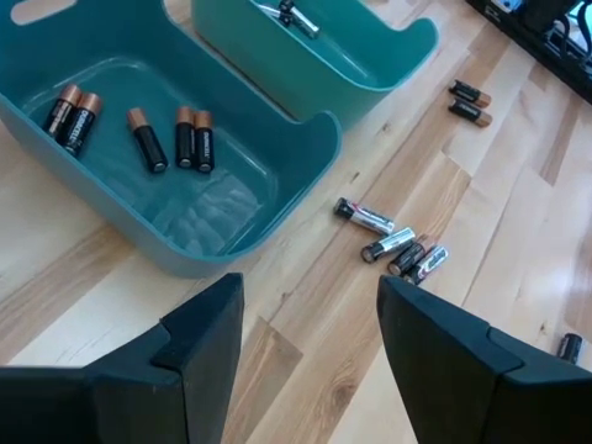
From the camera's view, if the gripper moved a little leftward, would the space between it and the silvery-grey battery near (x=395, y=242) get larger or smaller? Larger
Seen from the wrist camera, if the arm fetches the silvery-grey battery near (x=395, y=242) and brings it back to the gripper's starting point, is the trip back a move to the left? Yes
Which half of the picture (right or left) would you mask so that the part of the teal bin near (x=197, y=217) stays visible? Right
